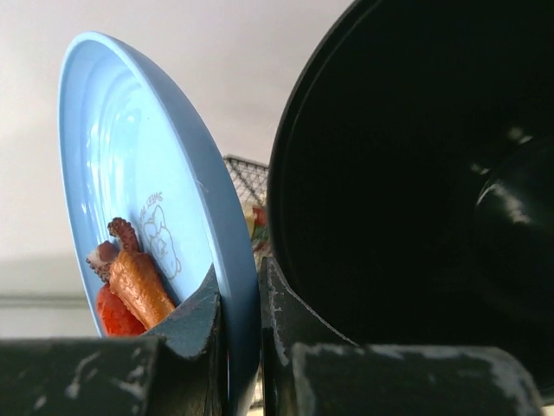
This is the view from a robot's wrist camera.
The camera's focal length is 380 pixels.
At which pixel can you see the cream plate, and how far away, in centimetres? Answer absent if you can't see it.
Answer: absent
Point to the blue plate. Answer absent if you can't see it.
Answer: (x=125, y=147)
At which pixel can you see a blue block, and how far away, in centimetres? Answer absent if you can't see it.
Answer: absent
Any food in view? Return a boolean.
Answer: True
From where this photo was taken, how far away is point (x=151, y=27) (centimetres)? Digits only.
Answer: 44.5
